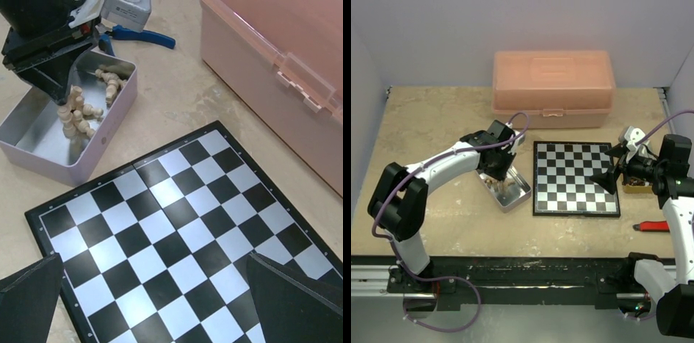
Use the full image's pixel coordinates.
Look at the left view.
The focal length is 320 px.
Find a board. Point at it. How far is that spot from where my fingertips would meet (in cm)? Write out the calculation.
Where the fingertips would meet: pixel (154, 258), depth ≈ 14.6 cm
Board: pixel (174, 234), depth ≈ 36.6 cm
Forward = object depth - fingertip depth = 36.6 - 14.6 = 22.0 cm
Right of the fingertips ≈ 1.9 cm
Down from the fingertips ≈ 2.6 cm
Total distance = √(forward² + right² + down²) = √(22.0² + 1.9² + 2.6²) = 22.2 cm
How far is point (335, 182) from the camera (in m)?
0.406
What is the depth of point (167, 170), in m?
0.408
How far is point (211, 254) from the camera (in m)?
0.356
